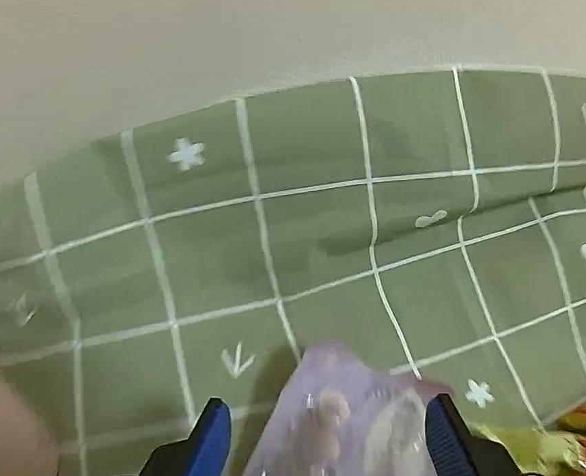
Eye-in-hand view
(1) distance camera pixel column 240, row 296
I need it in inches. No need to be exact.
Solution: 7 in
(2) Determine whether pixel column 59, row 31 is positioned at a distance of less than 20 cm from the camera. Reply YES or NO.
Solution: YES
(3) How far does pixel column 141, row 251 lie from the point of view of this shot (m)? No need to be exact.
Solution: 0.18 m
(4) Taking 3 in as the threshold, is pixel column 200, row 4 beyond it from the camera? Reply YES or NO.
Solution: YES
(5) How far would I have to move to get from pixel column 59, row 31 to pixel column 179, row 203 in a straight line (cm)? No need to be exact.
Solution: 9 cm
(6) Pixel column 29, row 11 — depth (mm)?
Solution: 124 mm
